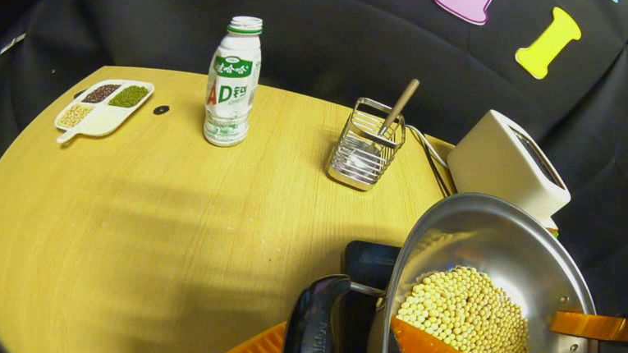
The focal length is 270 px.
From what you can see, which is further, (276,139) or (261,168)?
(276,139)

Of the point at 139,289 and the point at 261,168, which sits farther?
the point at 261,168

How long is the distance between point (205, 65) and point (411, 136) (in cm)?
51.3

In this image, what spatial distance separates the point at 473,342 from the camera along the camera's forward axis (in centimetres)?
15.3

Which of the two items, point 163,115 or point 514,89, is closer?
point 163,115

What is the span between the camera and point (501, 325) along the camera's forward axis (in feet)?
0.56

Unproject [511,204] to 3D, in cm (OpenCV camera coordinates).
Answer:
(17.9, 2.5, 19.0)

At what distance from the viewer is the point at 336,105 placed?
55.4 centimetres

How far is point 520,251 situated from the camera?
19.9 cm

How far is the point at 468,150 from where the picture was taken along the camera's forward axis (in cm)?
42.7

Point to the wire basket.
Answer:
(365, 146)

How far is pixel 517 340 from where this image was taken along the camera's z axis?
0.16 meters

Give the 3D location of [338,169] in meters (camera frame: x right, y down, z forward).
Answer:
(0.034, -0.011, 0.364)

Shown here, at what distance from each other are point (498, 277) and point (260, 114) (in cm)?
45.3

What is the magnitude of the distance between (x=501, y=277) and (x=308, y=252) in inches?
8.75

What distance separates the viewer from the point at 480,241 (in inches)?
8.22

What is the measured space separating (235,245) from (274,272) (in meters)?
0.05

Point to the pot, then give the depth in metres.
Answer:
(511, 245), 0.201 metres

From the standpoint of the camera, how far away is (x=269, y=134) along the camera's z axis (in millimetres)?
417
